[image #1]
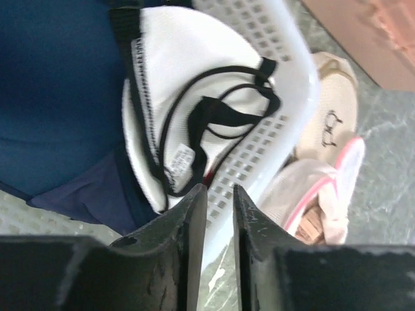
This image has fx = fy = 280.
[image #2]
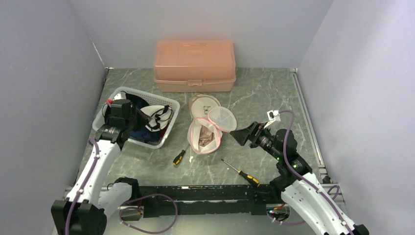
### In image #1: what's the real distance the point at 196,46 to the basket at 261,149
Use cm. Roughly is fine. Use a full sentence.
The distance separating the point at 196,46 and the basket at 261,149 is roughly 11 centimetres.

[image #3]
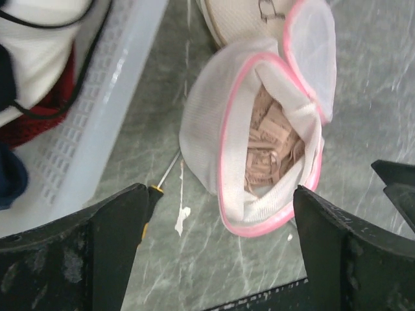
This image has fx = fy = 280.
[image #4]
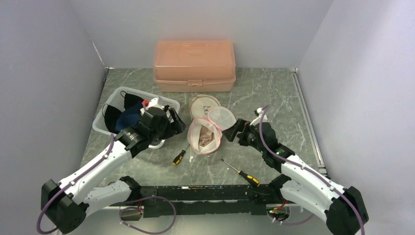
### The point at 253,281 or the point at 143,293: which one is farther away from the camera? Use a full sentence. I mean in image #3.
Comparing the point at 143,293 and the point at 253,281, the more distant object is the point at 253,281.

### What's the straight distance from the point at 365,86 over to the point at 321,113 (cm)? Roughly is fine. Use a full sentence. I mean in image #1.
As the crow flies, the point at 365,86 to the point at 321,113 is 17 centimetres.

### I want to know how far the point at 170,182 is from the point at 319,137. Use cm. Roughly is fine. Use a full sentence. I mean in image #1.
Measured in 3D, the distance from the point at 170,182 to the point at 319,137 is 27 centimetres.

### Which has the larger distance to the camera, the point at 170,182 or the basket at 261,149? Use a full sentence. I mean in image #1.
Comparing how far the point at 170,182 and the basket at 261,149 are from the camera, the farther is the basket at 261,149.

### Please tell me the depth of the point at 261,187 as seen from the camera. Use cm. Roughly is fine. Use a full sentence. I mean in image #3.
The distance from the camera to the point at 261,187 is 30 centimetres.

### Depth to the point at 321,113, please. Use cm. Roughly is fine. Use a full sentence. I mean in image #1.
The camera is separated from the point at 321,113 by 38 centimetres.

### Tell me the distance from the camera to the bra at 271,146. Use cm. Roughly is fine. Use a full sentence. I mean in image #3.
Relative to the camera, the bra at 271,146 sits at a depth of 30 centimetres.

